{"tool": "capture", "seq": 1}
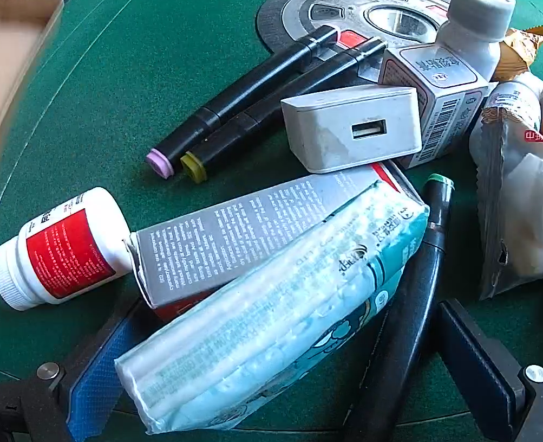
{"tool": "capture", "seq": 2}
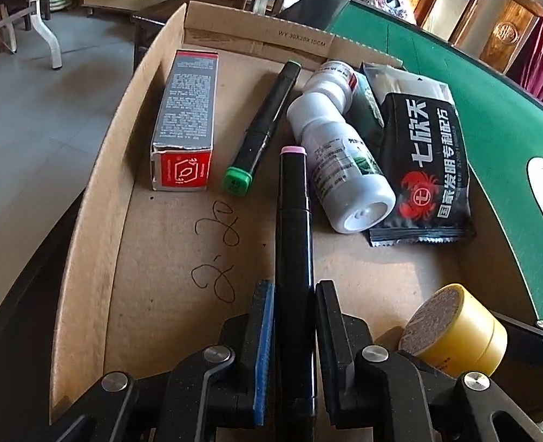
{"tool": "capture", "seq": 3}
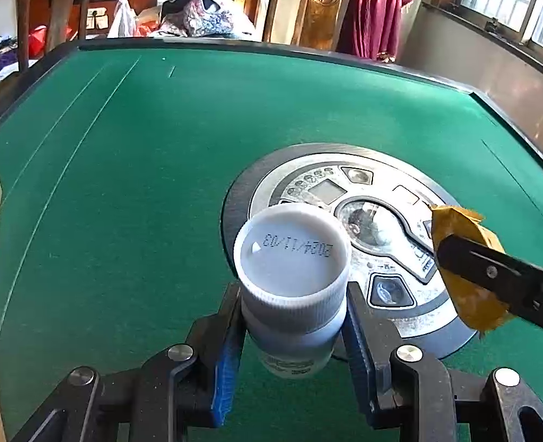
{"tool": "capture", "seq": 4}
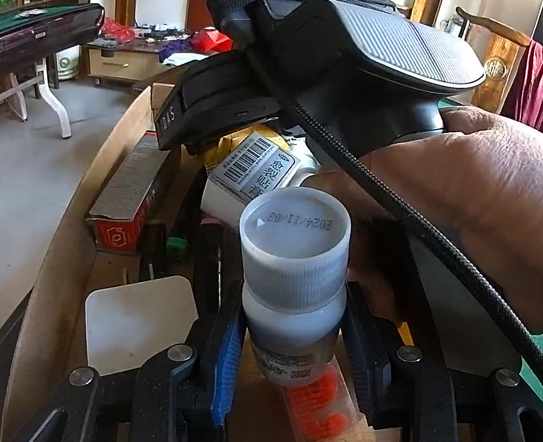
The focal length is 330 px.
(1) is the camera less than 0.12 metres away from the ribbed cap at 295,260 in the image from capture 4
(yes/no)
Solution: Yes
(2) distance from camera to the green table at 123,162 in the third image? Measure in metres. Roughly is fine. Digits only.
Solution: 0.27
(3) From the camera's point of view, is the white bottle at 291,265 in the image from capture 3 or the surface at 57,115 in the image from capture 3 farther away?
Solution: surface at 57,115 in the image from capture 3
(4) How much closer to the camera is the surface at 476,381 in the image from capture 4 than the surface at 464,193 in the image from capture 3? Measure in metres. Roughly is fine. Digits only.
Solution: 0.25
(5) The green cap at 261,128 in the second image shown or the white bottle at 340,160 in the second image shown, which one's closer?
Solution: white bottle
